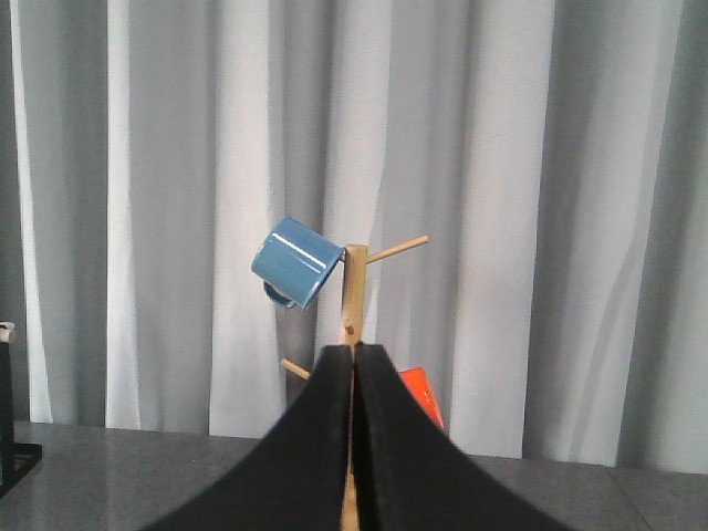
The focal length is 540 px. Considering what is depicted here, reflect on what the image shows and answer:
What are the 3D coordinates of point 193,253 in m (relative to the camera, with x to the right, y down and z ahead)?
(-0.204, 0.002, 0.708)

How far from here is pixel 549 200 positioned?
66.6 cm

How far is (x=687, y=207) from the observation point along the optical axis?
25.73 inches

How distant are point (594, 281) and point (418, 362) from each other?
0.777 feet

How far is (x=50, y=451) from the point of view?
65.5 cm

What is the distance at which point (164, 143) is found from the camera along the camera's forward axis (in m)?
0.67

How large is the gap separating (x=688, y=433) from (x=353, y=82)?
1.983 ft

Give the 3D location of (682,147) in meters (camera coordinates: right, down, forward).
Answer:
(0.389, -0.123, 0.646)

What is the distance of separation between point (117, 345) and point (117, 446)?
12.2cm

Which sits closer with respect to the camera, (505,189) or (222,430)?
(505,189)

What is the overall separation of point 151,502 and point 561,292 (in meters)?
0.53

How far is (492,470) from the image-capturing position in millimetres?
674

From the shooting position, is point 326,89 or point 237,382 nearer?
point 326,89

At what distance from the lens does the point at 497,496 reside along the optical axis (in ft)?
0.21

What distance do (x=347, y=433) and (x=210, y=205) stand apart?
2.113 ft

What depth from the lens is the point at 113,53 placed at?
2.030ft

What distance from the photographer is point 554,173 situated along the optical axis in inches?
25.96

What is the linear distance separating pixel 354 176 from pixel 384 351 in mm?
557

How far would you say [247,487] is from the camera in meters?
0.06

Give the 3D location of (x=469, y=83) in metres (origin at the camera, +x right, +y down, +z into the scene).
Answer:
(0.139, -0.197, 0.639)

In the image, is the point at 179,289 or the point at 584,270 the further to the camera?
the point at 179,289
